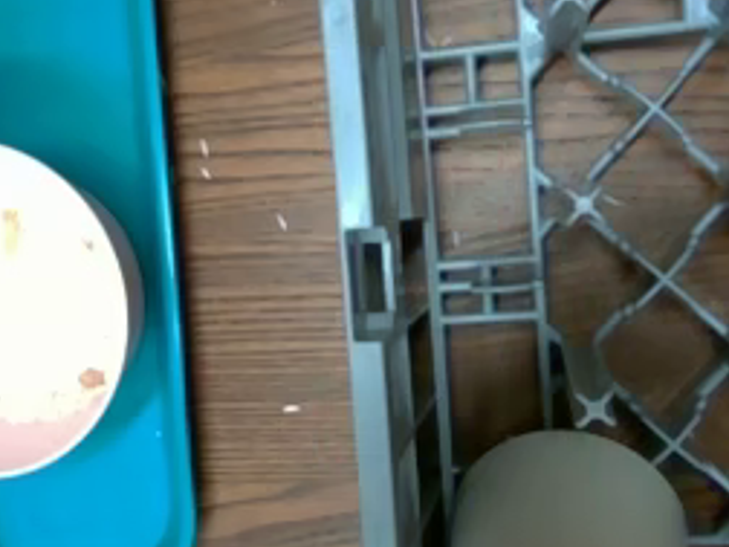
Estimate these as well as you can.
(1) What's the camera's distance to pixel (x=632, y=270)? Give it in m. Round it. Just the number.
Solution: 0.32
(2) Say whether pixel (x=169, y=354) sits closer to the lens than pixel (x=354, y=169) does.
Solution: No.
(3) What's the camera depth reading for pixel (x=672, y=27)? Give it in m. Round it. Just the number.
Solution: 0.31
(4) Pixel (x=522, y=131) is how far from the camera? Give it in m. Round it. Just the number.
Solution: 0.32
